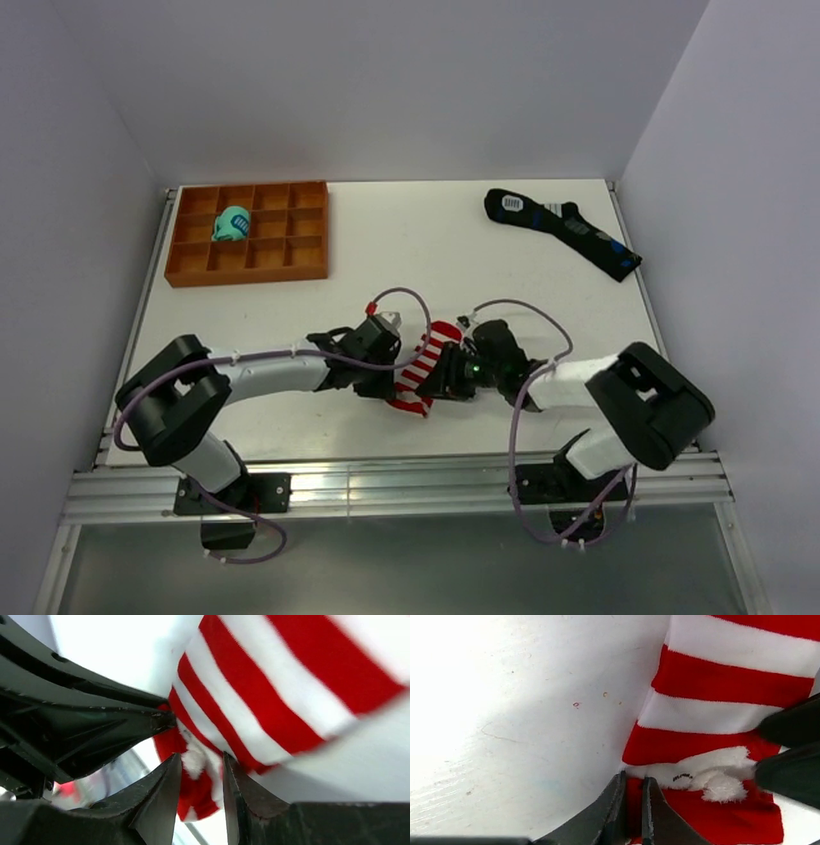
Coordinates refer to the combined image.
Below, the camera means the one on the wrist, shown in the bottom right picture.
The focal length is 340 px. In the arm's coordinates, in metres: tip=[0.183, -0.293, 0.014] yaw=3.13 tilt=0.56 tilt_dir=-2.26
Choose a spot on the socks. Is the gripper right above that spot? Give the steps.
Socks: at (746, 639)
Where the gripper would land: (631, 774)
Gap right in the image: about 0.045 m
Gap up in the image: about 0.061 m
Image right, in the arm's axes = (cos(yaw), sin(yaw)) = (cos(3.13), sin(3.13)) = (-1.000, 0.012)
Image up, in the arm's axes = (-sin(yaw), cos(yaw)) = (-0.012, -1.000)
Move = gap right * image right + gap up * image up = 0.045 * (-1.000, 0.012) + 0.061 * (-0.012, -1.000) = (-0.046, -0.060) m
Target = tip + move = (0.183, -0.293) + (-0.046, -0.060) = (0.137, -0.353) m
Length of the move = sqrt((-0.046)^2 + (-0.060)^2) = 0.076 m
Lined up (within 0.02 m)? 0.076 >= 0.02, so no
